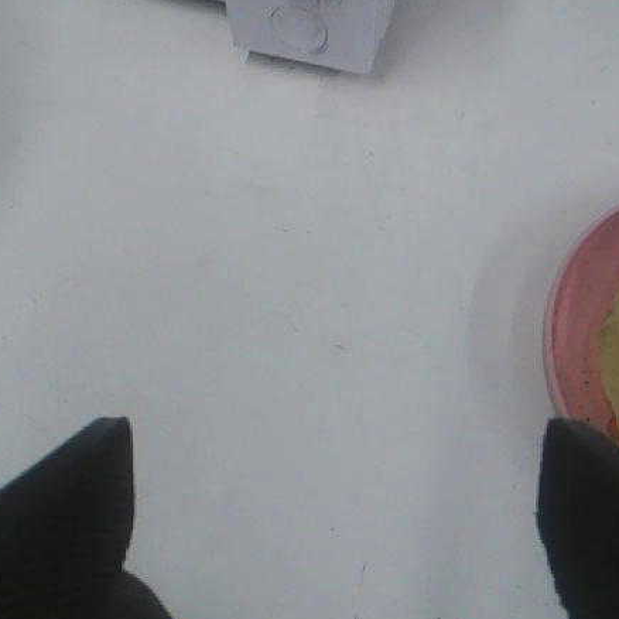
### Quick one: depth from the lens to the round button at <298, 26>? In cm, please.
I'd say 43.1 cm.

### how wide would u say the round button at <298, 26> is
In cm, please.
I'd put it at 3.6 cm.

